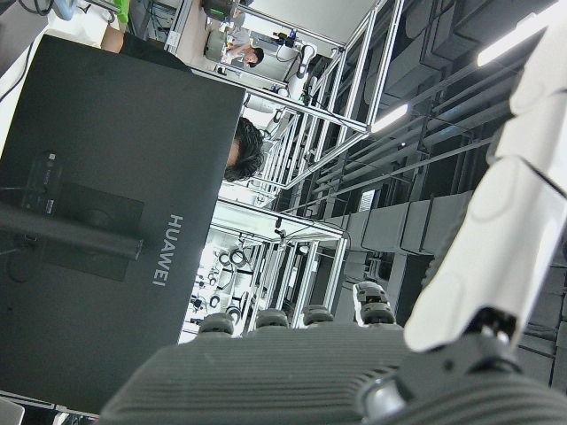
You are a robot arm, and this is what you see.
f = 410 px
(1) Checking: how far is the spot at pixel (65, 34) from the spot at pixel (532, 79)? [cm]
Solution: approx. 93.5 cm
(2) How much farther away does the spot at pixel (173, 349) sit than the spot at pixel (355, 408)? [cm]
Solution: approx. 2.3 cm
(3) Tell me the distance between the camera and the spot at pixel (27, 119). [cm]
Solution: approx. 59.6 cm
